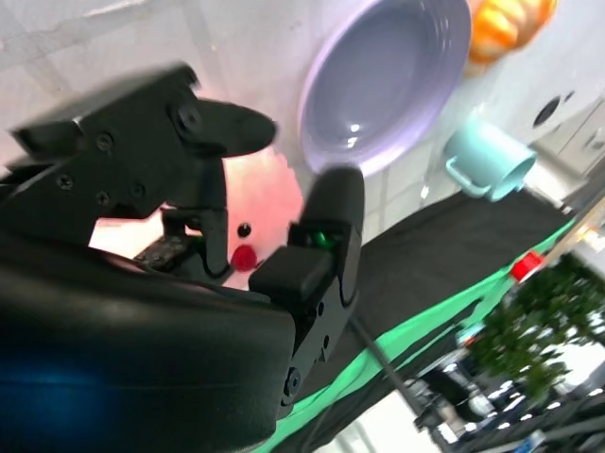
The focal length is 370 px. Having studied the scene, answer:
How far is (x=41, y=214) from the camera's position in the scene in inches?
2.53

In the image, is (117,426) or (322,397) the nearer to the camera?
(117,426)

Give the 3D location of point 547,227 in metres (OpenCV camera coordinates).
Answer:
(0.643, -0.003, 0.978)

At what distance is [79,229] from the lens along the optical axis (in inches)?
2.80

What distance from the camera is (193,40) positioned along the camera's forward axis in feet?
0.73

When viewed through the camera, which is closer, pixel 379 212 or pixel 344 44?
pixel 344 44

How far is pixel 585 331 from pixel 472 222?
307.6 centimetres

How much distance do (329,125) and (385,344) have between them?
63.5 centimetres

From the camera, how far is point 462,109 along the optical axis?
1.523ft

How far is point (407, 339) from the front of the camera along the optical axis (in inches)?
35.73

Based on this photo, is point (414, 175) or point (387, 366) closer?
point (414, 175)

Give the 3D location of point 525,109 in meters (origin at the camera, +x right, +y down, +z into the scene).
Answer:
(0.341, -0.186, 0.572)

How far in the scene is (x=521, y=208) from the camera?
1.01 meters

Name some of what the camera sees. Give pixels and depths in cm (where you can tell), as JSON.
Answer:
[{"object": "doll", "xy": [260, 203]}, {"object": "plate", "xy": [388, 75], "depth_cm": 34.2}]

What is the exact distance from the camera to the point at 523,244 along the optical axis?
3.131ft

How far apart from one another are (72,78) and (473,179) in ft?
1.49

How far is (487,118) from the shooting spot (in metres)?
0.52

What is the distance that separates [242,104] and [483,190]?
34.2 centimetres
